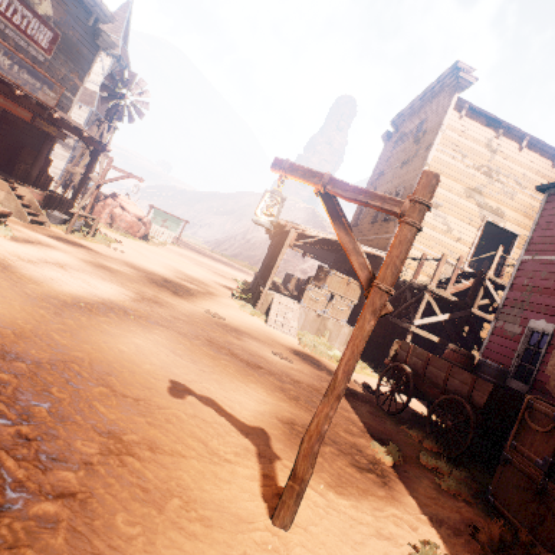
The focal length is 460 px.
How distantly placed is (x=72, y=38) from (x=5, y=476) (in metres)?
19.9

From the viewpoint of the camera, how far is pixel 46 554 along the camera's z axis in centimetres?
291

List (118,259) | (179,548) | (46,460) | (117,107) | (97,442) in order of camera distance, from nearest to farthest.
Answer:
(179,548) < (46,460) < (97,442) < (118,259) < (117,107)

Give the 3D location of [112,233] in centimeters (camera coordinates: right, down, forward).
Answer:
(-861, -242, 2521)

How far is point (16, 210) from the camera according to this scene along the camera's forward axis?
15448 mm

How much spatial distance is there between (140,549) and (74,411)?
6.11ft

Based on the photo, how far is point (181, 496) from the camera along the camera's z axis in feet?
13.1

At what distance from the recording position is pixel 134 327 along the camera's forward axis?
8.62 meters

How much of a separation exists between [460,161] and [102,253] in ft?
45.9

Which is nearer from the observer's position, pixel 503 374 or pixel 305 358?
pixel 503 374

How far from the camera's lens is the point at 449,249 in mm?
18072

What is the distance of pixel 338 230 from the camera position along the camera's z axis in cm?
442

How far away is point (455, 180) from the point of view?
17931 mm

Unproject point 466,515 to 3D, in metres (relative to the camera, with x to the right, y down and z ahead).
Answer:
(2.57, 3.19, 6.18)

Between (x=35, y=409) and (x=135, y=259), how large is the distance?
1445cm

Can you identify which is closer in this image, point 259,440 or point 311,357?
point 259,440

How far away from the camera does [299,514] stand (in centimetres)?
448

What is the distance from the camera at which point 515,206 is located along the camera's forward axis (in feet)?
59.5

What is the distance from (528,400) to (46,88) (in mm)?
16861

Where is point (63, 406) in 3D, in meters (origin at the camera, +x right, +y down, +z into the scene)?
(-2.02, 1.22, 4.70)

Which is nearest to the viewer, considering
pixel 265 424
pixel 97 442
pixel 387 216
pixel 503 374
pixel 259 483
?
pixel 97 442

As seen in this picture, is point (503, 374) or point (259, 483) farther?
point (503, 374)

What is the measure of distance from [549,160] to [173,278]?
16.1 meters
